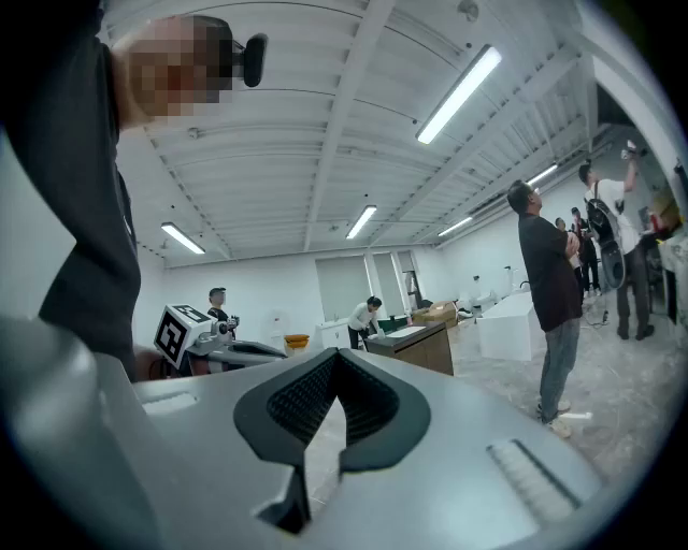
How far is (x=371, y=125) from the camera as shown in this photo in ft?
4.51

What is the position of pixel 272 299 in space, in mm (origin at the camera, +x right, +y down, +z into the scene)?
(-1672, 680, 3779)

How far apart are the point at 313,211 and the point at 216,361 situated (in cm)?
262.7

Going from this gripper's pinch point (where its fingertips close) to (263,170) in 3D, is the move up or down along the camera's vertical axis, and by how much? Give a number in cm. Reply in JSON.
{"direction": "up", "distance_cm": 129.7}

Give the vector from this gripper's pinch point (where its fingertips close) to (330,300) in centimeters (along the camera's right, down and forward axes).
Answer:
(-26.5, 70.7, 412.7)

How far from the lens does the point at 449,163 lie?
1.94 m

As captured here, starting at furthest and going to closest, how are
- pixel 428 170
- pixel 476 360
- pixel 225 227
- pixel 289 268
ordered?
1. pixel 289 268
2. pixel 225 227
3. pixel 428 170
4. pixel 476 360

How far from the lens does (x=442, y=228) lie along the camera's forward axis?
4.37 metres

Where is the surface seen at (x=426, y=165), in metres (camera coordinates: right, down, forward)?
(1.316, -1.630, 2.081)

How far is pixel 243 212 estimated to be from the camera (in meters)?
2.34

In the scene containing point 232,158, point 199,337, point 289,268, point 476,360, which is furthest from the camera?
point 289,268

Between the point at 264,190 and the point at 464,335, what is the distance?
14.434 ft

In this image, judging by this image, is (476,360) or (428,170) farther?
(428,170)

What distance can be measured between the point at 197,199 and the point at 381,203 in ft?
10.10

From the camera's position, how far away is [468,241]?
4581 mm

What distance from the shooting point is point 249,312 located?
3.54 m

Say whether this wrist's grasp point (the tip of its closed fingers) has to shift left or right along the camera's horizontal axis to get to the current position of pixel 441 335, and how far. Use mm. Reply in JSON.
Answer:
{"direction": "right", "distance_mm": 1073}

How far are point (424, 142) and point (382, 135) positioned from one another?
49.2cm

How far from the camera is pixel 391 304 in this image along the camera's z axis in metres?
4.72

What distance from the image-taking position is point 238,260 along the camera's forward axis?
3.75 m

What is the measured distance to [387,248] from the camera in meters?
5.15

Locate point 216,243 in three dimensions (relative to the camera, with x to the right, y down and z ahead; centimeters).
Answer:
(-245.7, -55.8, 274.0)

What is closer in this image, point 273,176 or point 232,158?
point 232,158

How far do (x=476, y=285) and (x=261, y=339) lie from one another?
654.2cm

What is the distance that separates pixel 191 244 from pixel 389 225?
404.6 centimetres

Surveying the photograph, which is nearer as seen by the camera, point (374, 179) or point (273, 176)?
point (273, 176)

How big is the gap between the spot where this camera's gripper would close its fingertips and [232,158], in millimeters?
2182
